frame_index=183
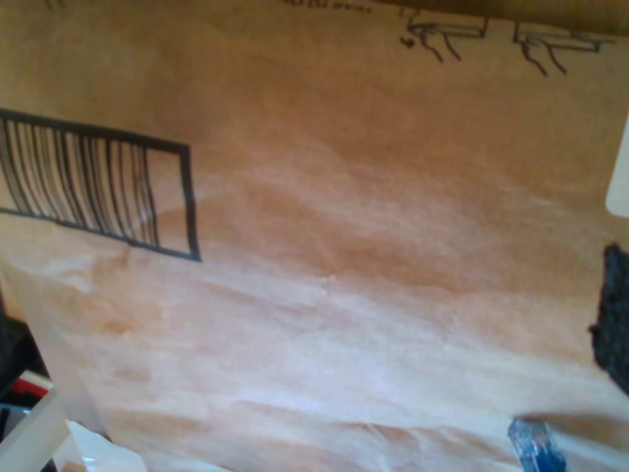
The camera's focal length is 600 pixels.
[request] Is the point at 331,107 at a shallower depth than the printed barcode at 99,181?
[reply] yes
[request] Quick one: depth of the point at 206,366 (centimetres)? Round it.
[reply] 25 cm
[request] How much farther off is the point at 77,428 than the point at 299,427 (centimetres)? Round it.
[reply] 9 cm
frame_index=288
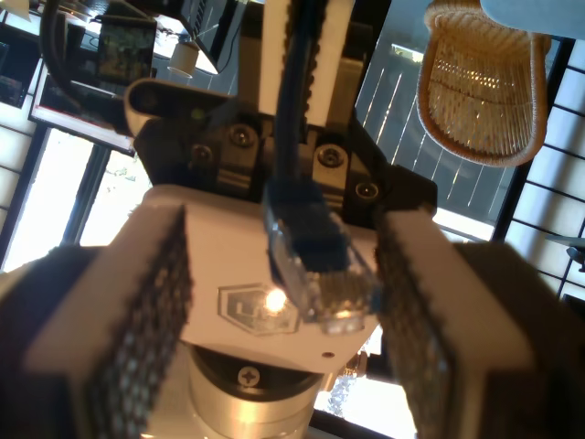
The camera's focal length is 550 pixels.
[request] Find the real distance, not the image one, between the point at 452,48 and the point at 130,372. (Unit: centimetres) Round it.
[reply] 230 cm
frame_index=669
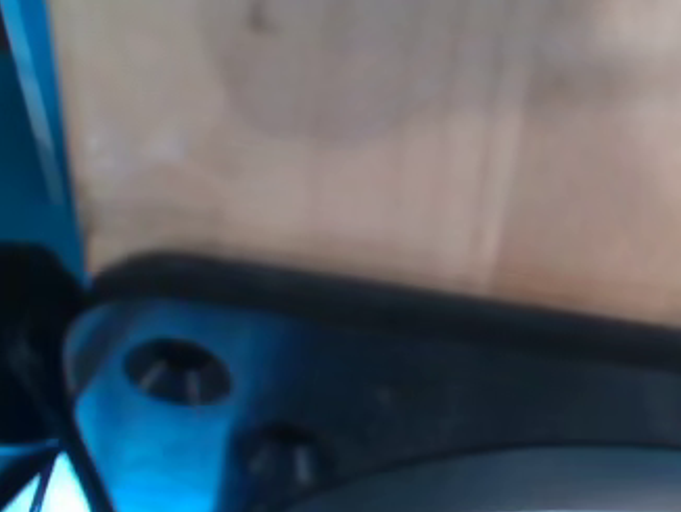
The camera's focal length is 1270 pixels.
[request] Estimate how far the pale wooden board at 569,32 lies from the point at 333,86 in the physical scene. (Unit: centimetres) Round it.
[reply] 2 cm
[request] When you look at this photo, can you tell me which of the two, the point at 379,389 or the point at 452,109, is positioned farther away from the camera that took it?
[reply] the point at 379,389
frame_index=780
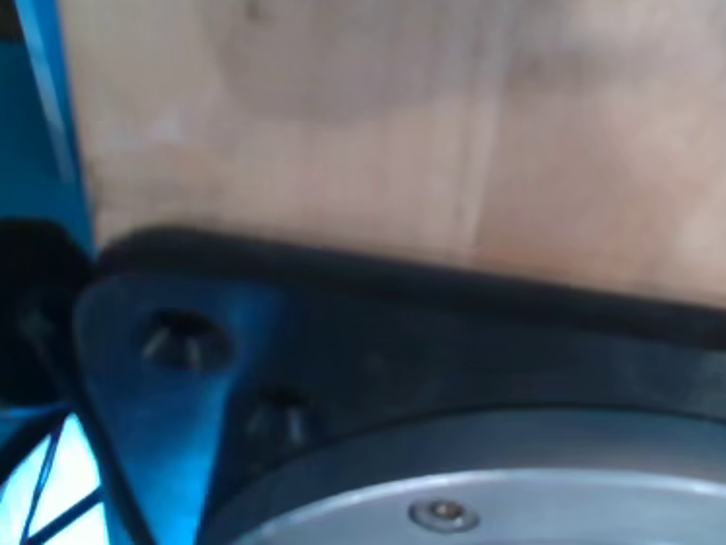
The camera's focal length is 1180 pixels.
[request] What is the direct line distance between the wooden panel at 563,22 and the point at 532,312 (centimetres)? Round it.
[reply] 4 cm
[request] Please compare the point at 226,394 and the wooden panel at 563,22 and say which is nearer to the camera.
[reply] the wooden panel at 563,22
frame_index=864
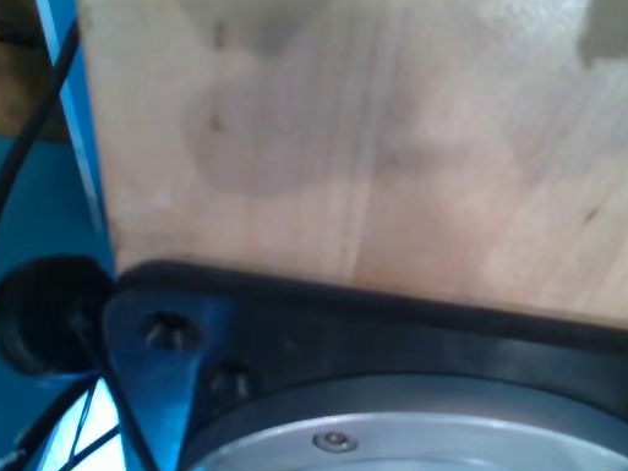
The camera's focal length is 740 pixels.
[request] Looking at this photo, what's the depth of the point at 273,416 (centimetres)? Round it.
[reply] 14 cm
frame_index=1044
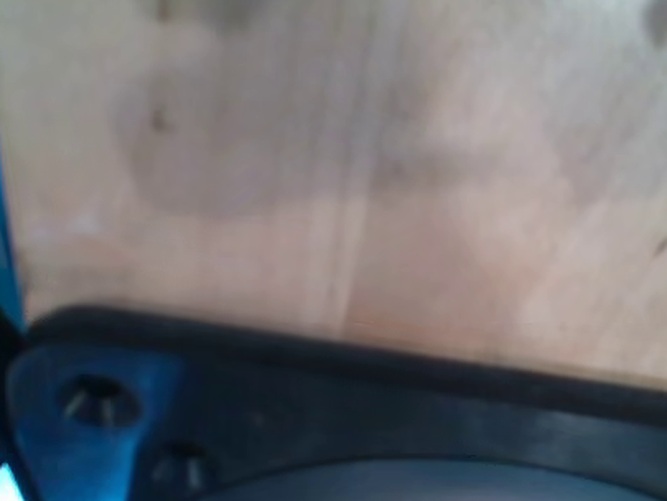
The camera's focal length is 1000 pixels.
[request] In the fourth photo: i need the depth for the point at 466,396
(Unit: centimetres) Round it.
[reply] 14 cm
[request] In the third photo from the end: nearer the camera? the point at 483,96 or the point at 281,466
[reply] the point at 483,96
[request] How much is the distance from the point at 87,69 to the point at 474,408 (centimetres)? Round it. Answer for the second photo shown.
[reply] 227 cm
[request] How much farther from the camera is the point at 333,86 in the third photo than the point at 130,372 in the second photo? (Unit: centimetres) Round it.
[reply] 4 cm
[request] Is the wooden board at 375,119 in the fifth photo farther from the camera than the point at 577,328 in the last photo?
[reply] no
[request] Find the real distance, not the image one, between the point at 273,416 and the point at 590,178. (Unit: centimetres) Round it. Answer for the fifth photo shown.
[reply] 7 cm
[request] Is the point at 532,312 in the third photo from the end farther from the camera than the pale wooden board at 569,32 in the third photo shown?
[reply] yes
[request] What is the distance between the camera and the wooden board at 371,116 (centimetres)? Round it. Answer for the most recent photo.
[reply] 11 cm
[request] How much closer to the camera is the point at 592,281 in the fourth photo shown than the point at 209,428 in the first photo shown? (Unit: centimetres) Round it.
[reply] 16 cm
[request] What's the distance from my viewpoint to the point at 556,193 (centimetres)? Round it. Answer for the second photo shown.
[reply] 232 cm
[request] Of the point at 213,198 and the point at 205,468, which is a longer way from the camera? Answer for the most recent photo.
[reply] the point at 205,468
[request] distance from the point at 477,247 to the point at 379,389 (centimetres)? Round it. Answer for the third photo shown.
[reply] 2 cm
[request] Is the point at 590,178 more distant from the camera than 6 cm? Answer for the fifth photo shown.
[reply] yes
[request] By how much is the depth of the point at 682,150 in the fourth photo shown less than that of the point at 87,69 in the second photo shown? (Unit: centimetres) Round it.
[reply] 199 cm
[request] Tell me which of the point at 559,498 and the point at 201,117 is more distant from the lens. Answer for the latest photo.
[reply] the point at 559,498
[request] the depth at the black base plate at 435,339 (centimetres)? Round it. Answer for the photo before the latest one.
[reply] 13 cm
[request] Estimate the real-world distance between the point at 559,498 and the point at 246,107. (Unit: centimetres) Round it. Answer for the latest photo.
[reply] 7 cm
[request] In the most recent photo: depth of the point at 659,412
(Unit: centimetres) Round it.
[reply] 14 cm
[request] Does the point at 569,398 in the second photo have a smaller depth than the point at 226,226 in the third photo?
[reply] yes
